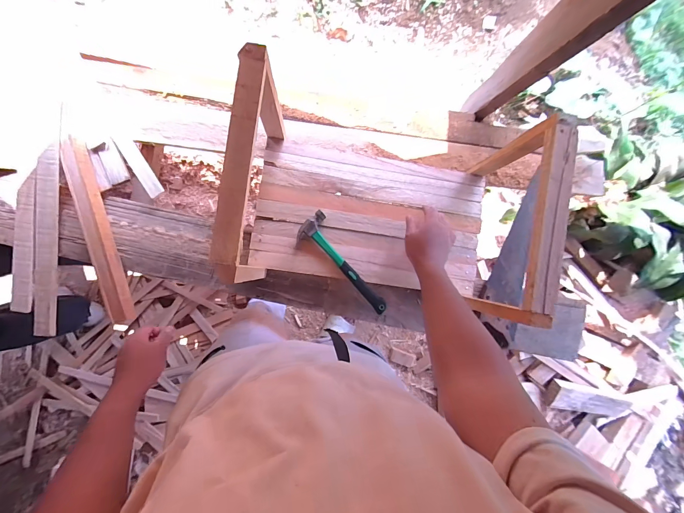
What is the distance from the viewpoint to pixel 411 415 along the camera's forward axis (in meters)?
0.324

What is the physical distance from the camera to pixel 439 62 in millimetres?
2164

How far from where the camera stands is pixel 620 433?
1.413 m

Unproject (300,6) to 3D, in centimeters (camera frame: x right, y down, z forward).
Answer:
(-25.0, -151.8, 191.7)

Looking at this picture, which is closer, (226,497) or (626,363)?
(226,497)

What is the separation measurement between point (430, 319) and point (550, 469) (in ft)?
0.843

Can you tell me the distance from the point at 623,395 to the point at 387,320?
1411 mm

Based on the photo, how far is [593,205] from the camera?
1127mm

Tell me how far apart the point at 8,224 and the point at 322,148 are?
688mm

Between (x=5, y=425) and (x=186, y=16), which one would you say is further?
(x=186, y=16)

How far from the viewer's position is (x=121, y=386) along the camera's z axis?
470mm

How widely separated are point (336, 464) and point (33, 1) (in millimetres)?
2505

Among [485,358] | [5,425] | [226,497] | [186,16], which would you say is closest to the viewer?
[226,497]

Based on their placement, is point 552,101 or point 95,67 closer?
point 95,67

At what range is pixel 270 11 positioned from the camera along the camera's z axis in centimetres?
190.8

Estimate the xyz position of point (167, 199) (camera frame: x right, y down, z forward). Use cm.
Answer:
(-59.3, -19.2, 107.2)

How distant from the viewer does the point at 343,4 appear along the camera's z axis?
1.954 m

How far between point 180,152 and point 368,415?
1020mm

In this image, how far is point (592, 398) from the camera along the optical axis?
1.324m

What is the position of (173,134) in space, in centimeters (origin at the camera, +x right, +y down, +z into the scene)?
(-37.9, -27.5, 70.9)

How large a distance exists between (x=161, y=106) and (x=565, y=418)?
1871mm

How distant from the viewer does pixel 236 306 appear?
1.322 meters

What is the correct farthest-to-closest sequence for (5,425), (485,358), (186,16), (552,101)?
(552,101), (186,16), (5,425), (485,358)
